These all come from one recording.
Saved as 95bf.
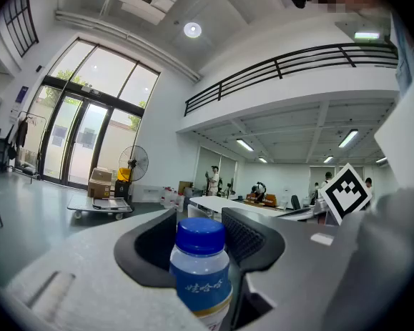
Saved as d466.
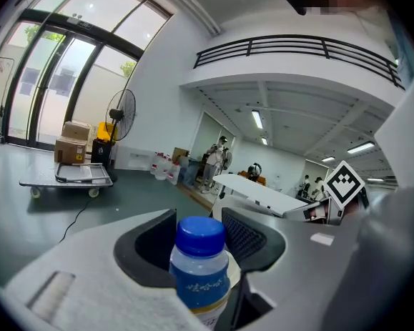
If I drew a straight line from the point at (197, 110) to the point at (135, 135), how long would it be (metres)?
About 2.23 meters
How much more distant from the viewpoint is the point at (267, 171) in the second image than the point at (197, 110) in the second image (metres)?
About 3.02 meters
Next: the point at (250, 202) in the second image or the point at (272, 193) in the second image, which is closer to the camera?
The point at (250, 202) in the second image
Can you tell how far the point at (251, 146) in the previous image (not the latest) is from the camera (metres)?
About 4.66 meters
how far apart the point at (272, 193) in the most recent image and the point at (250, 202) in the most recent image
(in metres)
About 0.69 meters
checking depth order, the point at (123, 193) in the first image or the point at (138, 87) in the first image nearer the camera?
The point at (123, 193) in the first image
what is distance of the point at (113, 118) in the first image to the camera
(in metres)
About 2.45 meters
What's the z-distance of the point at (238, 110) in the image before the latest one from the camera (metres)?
About 2.00 meters
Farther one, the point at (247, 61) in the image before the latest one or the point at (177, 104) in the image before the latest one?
The point at (177, 104) in the image before the latest one
